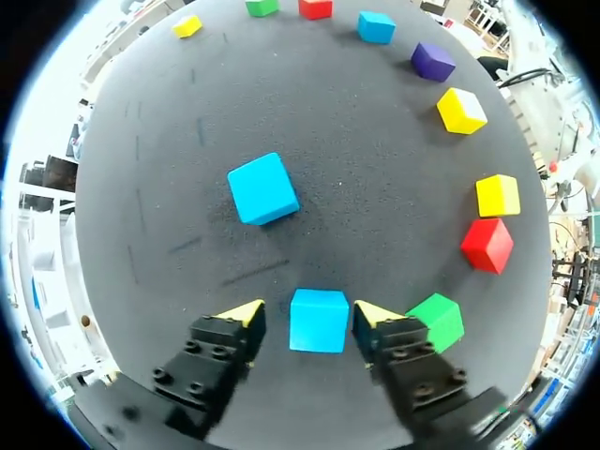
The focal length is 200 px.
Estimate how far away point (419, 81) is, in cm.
12.5
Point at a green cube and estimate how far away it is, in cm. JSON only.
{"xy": [438, 311], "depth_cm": 9.8}
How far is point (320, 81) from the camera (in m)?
0.129
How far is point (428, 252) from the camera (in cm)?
12.2
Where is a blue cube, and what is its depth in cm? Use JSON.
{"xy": [263, 192], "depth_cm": 9.9}
